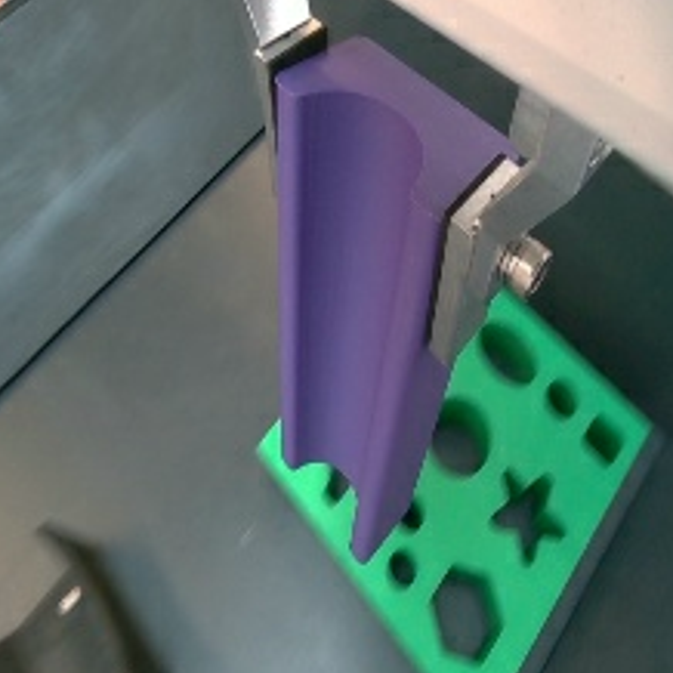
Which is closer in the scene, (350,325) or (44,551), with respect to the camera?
(350,325)

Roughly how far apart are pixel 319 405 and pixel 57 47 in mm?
467

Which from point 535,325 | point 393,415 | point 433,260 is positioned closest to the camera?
point 433,260

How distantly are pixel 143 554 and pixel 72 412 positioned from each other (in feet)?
0.454

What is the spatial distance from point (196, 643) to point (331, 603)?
0.382ft

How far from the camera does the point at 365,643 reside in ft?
1.286

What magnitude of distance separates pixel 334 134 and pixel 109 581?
39.5 centimetres

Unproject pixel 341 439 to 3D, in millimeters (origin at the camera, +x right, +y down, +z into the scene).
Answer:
(2, 34, 211)

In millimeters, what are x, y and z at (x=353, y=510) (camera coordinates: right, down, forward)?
(14, 104, 380)

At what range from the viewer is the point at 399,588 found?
1.188 feet

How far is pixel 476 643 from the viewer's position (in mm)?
383

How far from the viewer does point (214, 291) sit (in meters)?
0.519

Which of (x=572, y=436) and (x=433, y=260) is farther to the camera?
(x=572, y=436)

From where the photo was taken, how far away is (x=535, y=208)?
10.2 cm

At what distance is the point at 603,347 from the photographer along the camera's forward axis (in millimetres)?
446

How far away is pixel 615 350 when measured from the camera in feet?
1.436

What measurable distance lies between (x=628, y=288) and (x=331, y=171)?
356 mm

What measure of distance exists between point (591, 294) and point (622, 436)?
0.102 m

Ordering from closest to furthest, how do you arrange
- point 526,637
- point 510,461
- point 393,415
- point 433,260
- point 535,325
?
point 433,260 → point 393,415 → point 526,637 → point 510,461 → point 535,325

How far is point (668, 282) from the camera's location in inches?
14.66

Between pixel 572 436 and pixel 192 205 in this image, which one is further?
pixel 192 205

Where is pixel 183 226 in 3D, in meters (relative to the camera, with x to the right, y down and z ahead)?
(-0.173, -0.093, 0.552)

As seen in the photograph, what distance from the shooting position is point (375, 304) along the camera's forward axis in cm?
16.4
